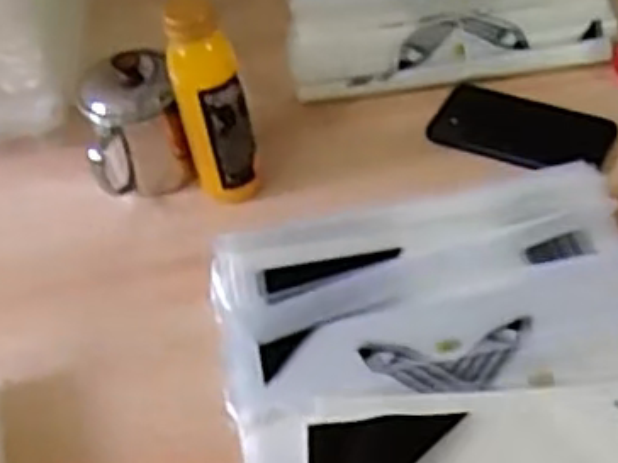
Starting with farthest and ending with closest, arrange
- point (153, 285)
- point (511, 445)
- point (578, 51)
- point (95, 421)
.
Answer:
point (578, 51) → point (153, 285) → point (95, 421) → point (511, 445)

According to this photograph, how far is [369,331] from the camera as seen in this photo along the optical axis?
2.287 ft

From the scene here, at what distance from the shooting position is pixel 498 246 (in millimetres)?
735

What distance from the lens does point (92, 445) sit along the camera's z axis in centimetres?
68.5

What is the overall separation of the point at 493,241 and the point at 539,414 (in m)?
0.15

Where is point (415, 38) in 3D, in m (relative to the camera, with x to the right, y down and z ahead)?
(0.094, -0.171, 0.890)

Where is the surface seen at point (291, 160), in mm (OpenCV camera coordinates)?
(-14, -59, 845)

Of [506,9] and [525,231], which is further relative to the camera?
[506,9]

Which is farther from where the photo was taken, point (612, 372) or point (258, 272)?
point (258, 272)

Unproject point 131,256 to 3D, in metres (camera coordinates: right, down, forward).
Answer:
(-0.140, 0.020, 0.814)

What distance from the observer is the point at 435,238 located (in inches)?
29.45

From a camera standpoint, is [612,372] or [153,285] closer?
[612,372]

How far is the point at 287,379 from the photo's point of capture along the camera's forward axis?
678mm

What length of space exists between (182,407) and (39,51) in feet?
1.17

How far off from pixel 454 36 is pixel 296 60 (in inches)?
5.57

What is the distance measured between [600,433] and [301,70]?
43.2 cm

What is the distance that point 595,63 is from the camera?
87.2 cm

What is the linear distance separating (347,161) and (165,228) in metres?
0.16

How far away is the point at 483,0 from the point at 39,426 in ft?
1.67

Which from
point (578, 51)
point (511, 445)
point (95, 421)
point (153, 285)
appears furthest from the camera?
point (578, 51)

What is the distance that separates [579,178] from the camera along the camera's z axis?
0.75 m

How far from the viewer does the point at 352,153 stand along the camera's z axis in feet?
2.79

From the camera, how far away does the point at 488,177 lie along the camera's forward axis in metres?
0.79
